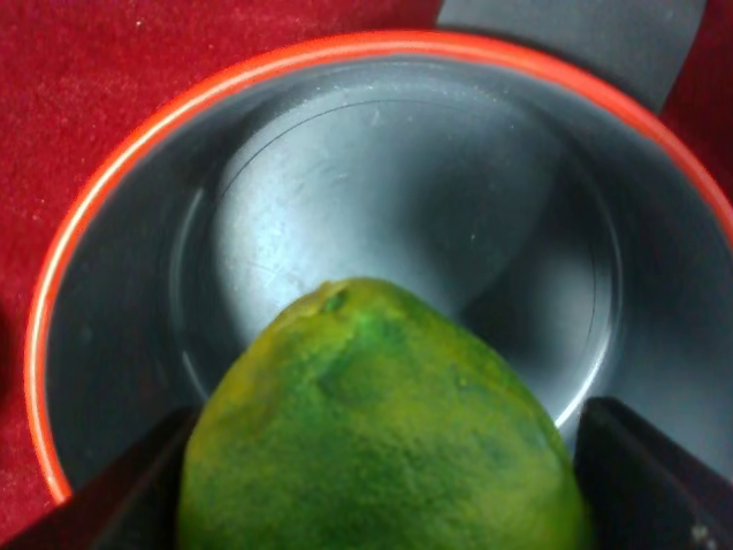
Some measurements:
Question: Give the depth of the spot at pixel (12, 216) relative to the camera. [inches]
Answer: about 7.7 inches

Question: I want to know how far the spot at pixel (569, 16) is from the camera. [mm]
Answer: about 123 millimetres

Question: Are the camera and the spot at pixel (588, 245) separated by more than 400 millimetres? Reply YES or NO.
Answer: NO

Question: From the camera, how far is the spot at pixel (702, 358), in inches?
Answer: about 6.1 inches

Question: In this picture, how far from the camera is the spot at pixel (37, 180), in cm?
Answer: about 19.2 centimetres

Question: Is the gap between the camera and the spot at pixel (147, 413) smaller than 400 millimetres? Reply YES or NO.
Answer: YES

